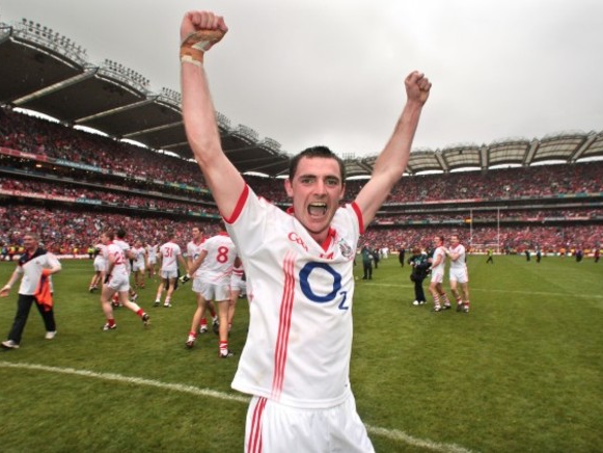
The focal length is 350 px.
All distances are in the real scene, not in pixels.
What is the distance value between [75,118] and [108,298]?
43264mm

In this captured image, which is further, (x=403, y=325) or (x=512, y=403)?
(x=403, y=325)

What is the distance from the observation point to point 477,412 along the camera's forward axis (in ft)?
14.8

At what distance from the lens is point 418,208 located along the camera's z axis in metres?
69.6

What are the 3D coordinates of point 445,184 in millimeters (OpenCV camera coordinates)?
(27700, -8071, 68046)

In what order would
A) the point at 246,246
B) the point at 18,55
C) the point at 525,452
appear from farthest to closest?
the point at 18,55 > the point at 525,452 > the point at 246,246

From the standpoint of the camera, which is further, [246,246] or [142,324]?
[142,324]

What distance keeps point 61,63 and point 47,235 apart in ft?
52.8

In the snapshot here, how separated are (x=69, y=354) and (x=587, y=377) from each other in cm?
899

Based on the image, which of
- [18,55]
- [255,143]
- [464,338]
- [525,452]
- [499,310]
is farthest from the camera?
[255,143]

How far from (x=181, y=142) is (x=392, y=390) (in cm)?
5168

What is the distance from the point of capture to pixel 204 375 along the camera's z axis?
563 cm

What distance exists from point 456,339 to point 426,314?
2.65m

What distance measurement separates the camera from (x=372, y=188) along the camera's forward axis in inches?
92.6

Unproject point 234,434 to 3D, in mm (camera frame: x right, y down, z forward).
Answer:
(-754, 2324, 3930)

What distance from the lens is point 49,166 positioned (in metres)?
41.6

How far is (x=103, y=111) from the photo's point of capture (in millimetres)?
39673

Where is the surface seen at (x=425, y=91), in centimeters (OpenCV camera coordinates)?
(80, -87, 230)

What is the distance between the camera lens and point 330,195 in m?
1.82

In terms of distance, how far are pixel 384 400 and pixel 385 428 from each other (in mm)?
722

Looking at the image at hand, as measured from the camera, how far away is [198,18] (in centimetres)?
156

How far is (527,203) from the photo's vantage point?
6236 centimetres

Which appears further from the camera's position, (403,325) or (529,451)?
(403,325)
